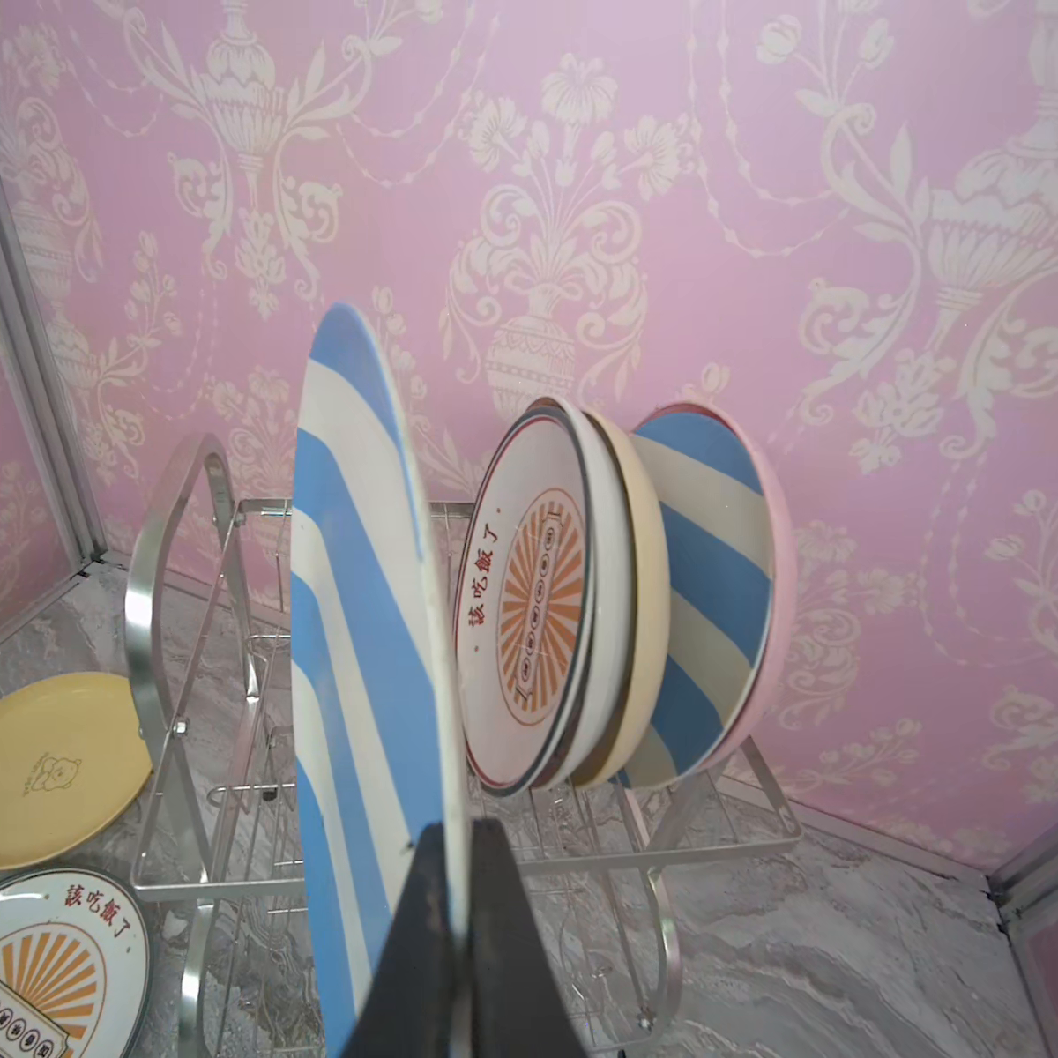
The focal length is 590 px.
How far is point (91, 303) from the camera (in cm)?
66.7
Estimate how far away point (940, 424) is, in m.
0.442
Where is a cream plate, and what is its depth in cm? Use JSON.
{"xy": [26, 975], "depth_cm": 47.1}
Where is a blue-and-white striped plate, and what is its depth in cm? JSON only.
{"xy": [702, 468], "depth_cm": 31.7}
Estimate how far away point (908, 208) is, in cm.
38.6
